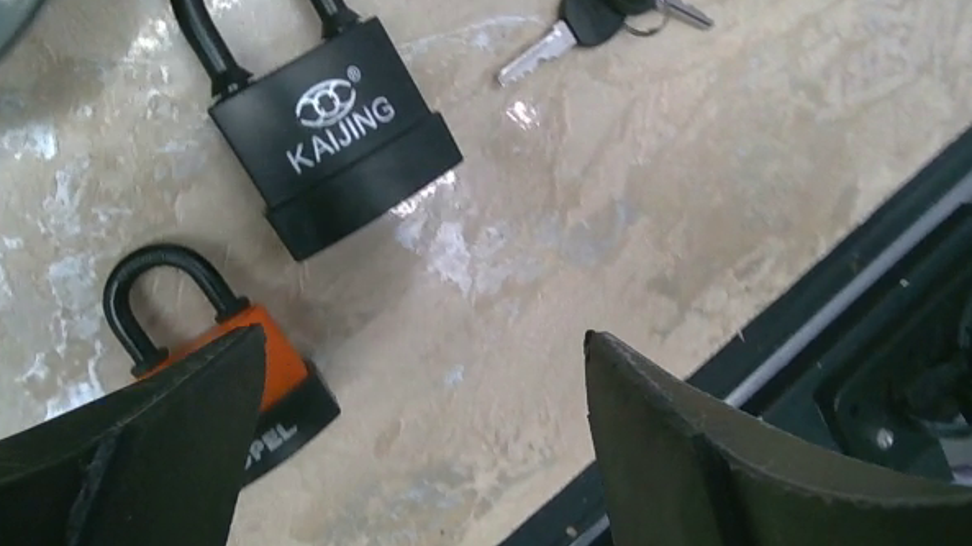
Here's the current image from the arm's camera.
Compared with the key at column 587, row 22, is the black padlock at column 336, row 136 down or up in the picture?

down

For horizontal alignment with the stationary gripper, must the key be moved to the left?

Yes

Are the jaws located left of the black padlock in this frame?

No

